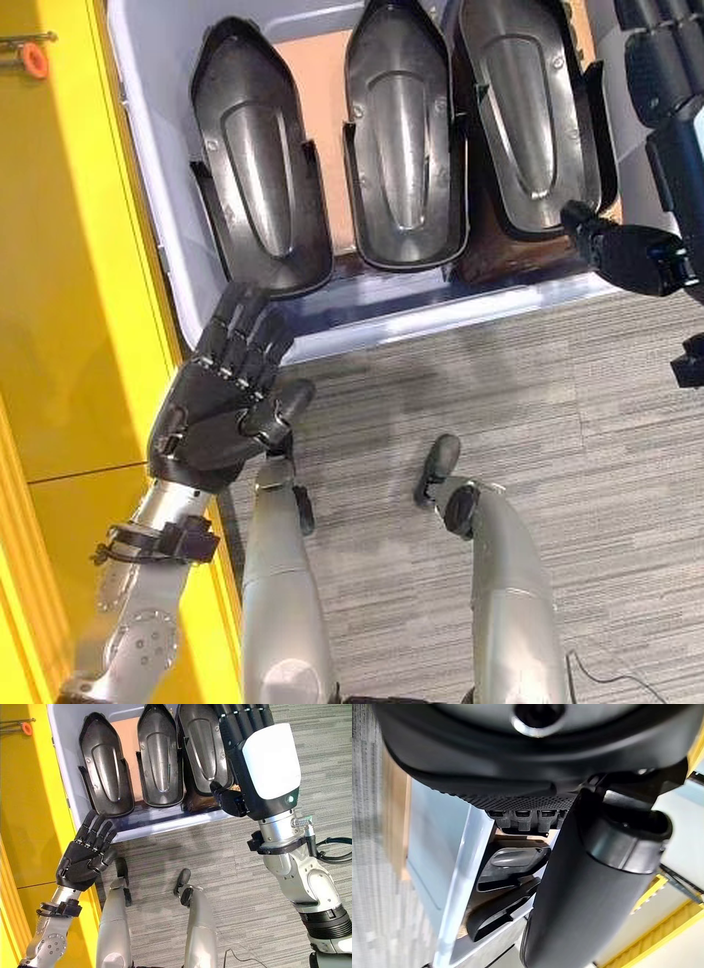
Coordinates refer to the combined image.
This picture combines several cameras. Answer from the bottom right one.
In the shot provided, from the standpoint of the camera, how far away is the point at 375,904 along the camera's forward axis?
2.216 ft

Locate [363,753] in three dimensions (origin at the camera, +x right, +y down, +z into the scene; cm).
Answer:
(-43.5, -22.6, 40.6)

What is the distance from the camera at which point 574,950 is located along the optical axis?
0.07 meters

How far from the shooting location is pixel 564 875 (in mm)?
64

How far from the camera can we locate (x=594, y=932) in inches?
2.71

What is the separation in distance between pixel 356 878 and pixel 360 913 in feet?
0.65

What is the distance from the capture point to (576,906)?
65 mm

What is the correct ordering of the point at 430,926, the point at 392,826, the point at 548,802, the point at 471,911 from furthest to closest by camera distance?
the point at 430,926 > the point at 392,826 > the point at 471,911 > the point at 548,802

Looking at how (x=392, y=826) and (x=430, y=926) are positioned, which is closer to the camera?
(x=392, y=826)

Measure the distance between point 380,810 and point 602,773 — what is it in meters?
0.67

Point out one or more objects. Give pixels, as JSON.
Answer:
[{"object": "box wall", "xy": [462, 885]}]

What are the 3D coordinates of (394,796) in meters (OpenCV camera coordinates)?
(-0.421, -0.140, 0.493)

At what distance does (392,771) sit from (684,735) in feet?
2.08

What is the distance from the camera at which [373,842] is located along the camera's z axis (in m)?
0.53

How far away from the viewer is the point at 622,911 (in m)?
0.06

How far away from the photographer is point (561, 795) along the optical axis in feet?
0.24

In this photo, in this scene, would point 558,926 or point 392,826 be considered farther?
point 392,826

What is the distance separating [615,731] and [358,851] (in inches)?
29.73
